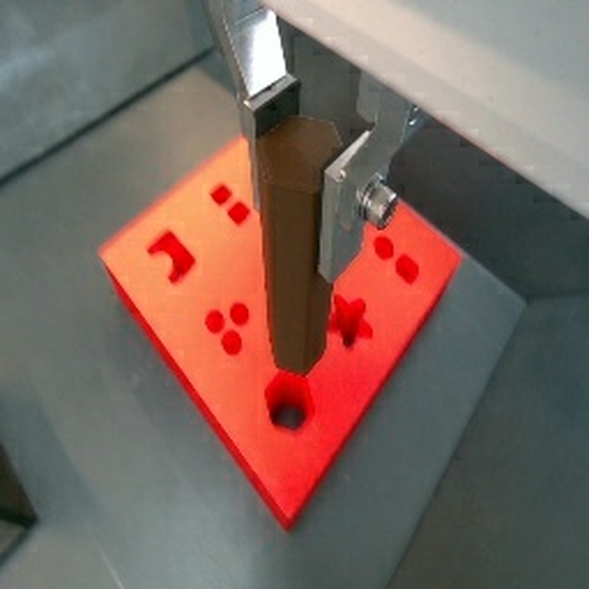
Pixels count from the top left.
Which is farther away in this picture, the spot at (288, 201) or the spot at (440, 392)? The spot at (440, 392)
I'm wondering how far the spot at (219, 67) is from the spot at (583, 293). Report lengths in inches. Around 19.0 in
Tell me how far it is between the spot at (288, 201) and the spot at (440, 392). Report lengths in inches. Around 10.1 in
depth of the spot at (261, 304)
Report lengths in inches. Around 11.5 in
